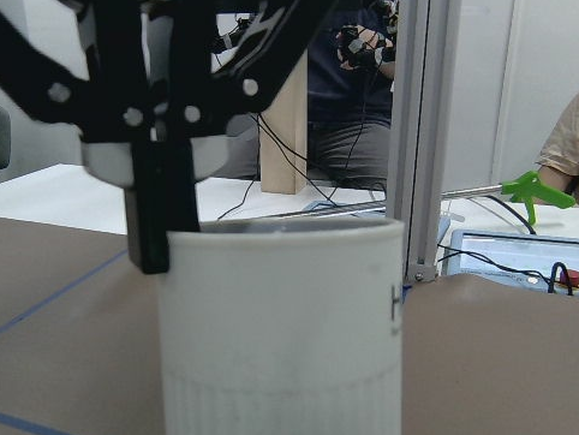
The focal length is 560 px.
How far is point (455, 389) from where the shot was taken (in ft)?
1.62

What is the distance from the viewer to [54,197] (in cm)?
137.2

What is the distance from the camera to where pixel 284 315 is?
0.16 meters

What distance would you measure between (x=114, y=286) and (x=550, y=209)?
1.00 meters

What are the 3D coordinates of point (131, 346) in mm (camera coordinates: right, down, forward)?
(-162, 132, 559)

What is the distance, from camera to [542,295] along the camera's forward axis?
26.27 inches

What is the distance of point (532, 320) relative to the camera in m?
0.61

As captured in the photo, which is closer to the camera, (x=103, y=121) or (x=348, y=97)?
(x=103, y=121)

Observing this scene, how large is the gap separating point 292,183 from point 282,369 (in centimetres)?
121.5

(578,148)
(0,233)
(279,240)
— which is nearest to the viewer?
(279,240)

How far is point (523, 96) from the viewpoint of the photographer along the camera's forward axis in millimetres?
2361

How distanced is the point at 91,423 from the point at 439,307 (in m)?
0.39

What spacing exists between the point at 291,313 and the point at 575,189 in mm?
1724

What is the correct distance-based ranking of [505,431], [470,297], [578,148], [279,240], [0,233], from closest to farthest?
[279,240] → [505,431] → [470,297] → [0,233] → [578,148]

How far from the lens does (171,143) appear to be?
0.580 feet

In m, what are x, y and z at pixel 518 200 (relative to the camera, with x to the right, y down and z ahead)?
(0.462, -0.035, 1.148)

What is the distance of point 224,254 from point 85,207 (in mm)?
1236

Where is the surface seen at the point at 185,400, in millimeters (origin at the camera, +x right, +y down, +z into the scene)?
(-33, 59, 176)

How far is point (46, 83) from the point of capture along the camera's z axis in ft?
0.51

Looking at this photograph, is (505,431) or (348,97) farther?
(348,97)

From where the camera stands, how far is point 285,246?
0.521 ft

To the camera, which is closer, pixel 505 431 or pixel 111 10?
pixel 111 10

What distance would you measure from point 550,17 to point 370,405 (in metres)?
2.45
